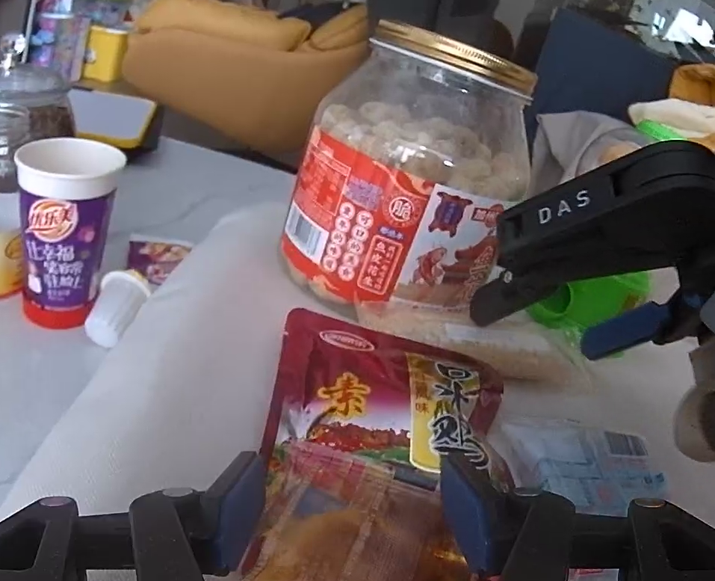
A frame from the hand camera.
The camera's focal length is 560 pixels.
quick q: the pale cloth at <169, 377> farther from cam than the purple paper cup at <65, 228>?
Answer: no
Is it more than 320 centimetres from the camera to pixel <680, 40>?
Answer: no
